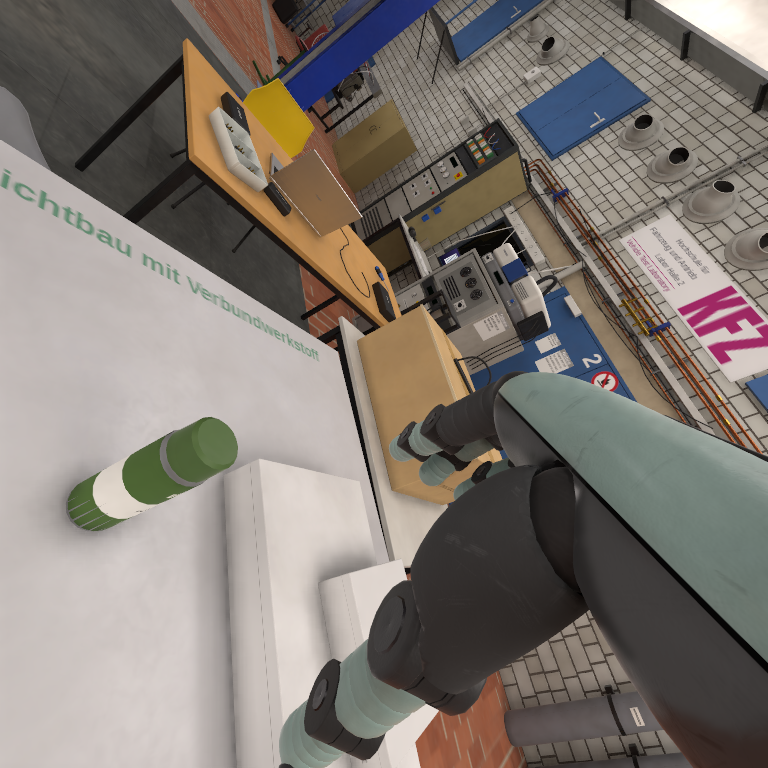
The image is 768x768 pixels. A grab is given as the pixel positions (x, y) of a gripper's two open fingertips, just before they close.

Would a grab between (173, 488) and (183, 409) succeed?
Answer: Yes

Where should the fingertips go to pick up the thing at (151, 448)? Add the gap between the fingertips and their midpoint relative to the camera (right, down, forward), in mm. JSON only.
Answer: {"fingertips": [[176, 420], [213, 486]], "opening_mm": 81, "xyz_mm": [-202, 75, 422]}

